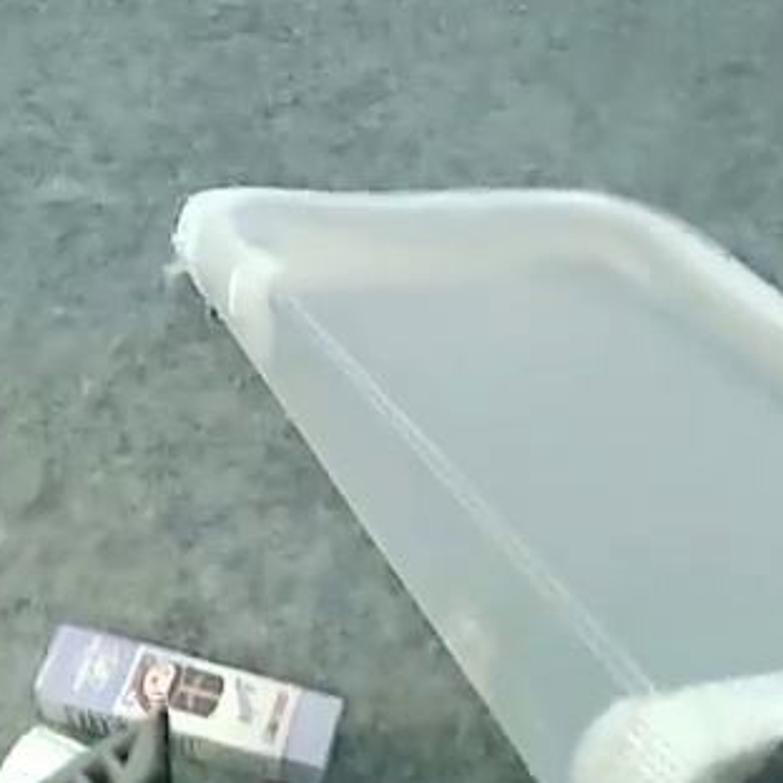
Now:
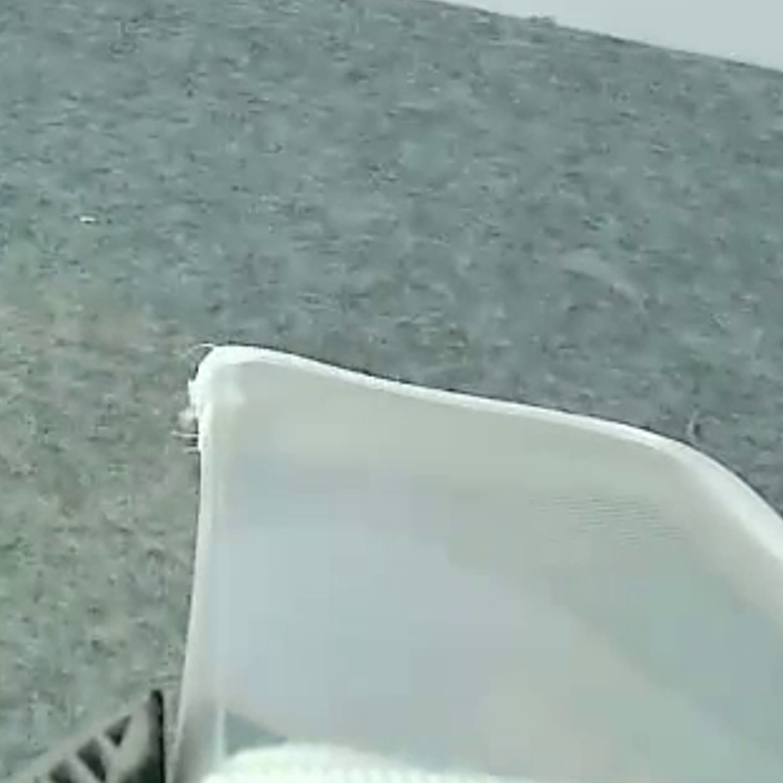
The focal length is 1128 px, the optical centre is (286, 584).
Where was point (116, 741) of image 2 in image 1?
on the gripper
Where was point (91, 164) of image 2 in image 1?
out of view
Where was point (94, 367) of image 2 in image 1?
out of view
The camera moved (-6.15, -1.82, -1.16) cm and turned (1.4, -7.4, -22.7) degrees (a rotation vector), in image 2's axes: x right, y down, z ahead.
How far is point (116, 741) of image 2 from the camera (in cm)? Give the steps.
Same point in image 1: it moves with the camera, so can't triangulate
Estimated depth ≈ 12.5 cm
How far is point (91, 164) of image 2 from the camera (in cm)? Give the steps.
Same point in image 1: out of view, so can't triangulate
Estimated depth ≈ 34.2 cm
